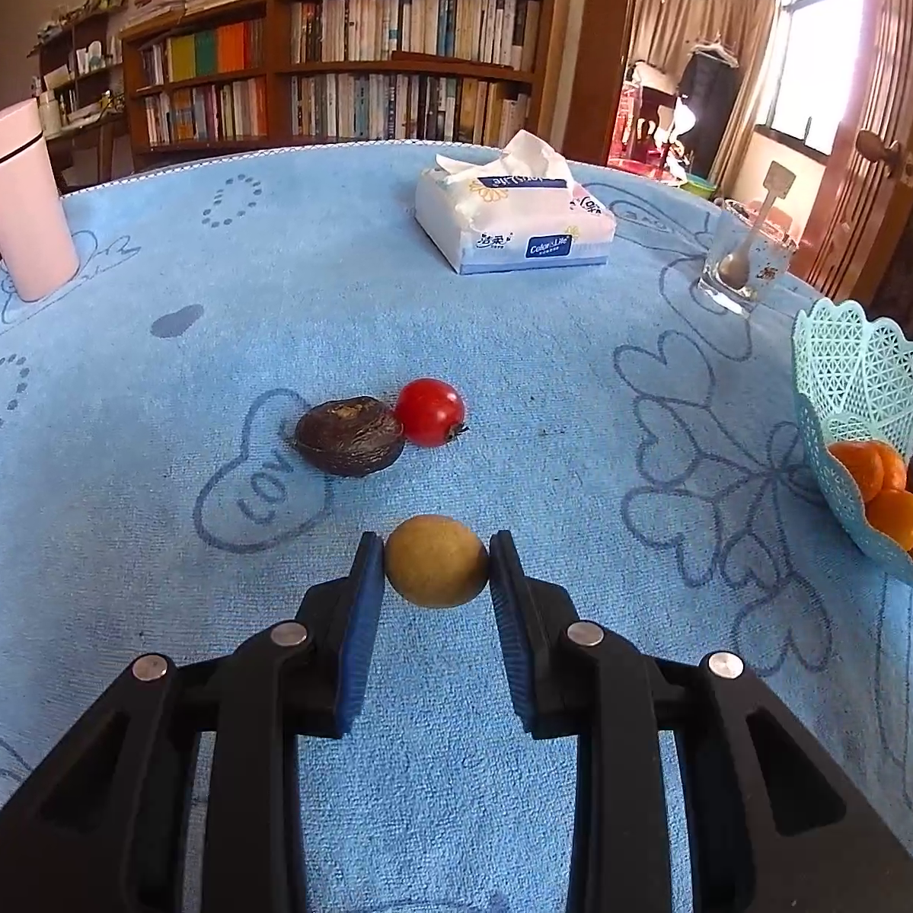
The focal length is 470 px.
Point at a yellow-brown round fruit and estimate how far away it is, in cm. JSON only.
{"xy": [435, 561], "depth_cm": 11.0}
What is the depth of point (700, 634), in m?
0.15
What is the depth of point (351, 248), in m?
0.30
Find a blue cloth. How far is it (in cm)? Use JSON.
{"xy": [137, 609], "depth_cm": 13.6}
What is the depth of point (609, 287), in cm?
30.0
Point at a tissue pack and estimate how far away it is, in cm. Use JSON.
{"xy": [514, 217], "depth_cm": 27.5}
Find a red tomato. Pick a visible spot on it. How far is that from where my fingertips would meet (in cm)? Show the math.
Where the fingertips would meet: pixel (435, 547), depth ≈ 13.1 cm
Red tomato: pixel (430, 411), depth ≈ 18.8 cm
Ahead = object depth - fingertip depth = 18.8 - 13.1 = 5.7 cm
Right of the fingertips ≈ -0.2 cm
Down from the fingertips ≈ -4.0 cm
Straight-line distance = √(ahead² + right² + down²) = √(5.7² + (-0.2)² + (-4.0)²) = 7.0 cm
